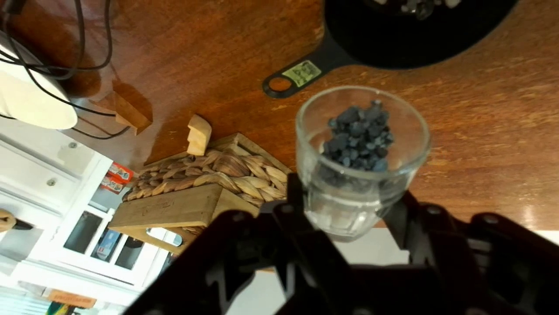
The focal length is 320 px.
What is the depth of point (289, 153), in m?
0.403
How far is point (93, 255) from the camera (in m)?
1.606
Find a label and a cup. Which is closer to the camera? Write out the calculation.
Label: at (305, 71), depth ≈ 21.6 cm
Cup: at (352, 195), depth ≈ 12.7 cm
Compare the depths: 12.7 < 21.6
Closer: cup
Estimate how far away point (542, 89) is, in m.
0.222
